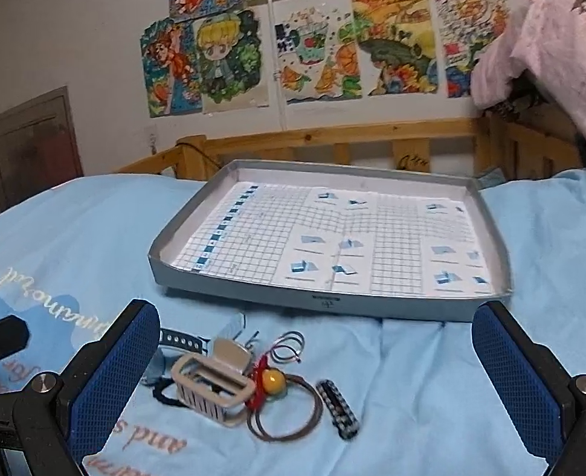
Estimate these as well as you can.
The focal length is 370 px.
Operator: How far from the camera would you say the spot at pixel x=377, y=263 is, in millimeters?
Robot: 378 mm.
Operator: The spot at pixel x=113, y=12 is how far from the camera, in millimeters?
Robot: 1194 mm.
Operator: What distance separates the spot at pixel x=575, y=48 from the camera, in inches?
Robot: 15.2 in.
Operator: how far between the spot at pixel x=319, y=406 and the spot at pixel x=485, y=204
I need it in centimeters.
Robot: 30.8 cm.
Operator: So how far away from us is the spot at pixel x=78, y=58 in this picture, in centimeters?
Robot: 131.2 cm.
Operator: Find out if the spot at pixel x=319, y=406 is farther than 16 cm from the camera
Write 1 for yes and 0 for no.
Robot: 1
